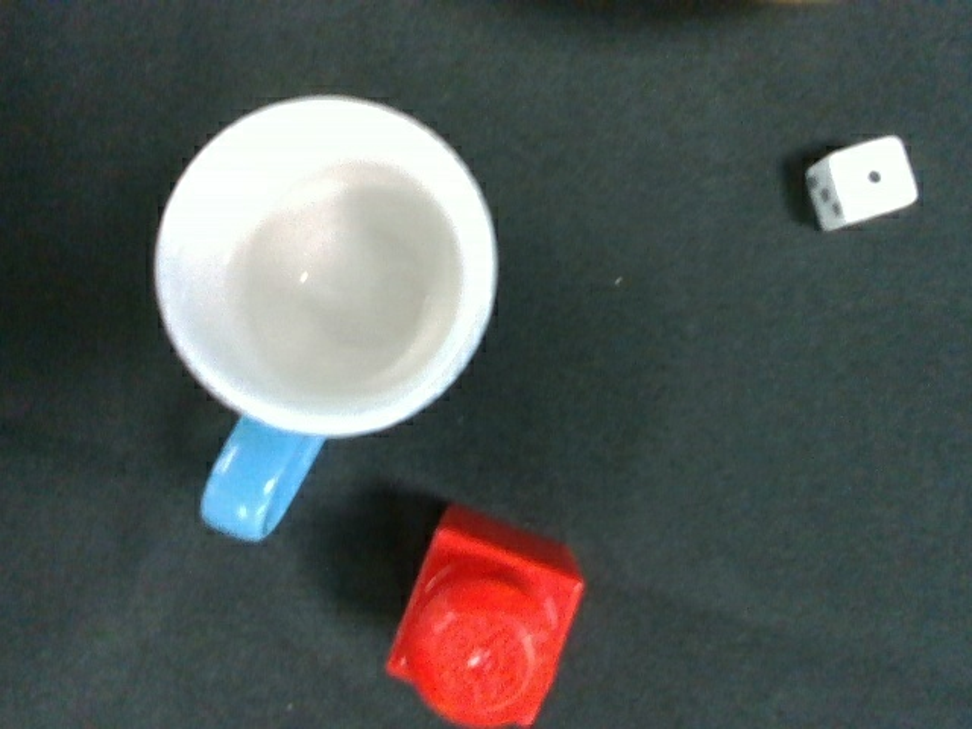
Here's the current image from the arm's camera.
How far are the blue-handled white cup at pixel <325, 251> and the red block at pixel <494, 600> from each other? 91 millimeters
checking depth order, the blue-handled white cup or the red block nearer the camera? the red block
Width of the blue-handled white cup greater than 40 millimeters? yes
